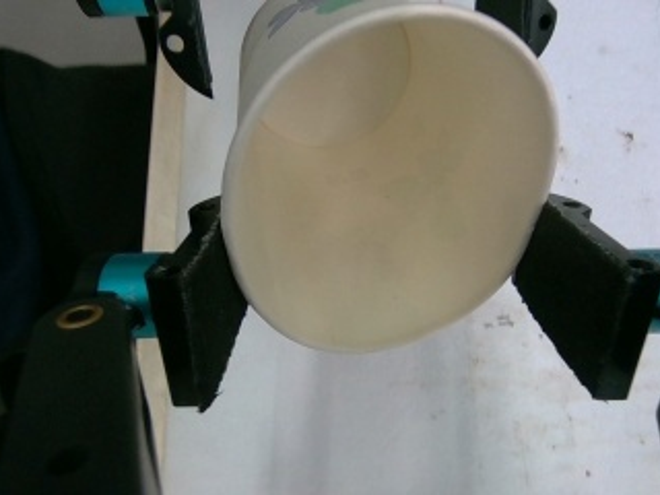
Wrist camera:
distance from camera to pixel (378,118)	149 millimeters
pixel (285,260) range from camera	104 millimeters
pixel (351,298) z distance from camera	109 millimeters
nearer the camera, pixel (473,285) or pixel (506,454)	pixel (473,285)
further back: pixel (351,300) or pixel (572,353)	pixel (351,300)
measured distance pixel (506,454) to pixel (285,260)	172 millimeters
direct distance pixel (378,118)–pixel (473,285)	69 millimeters
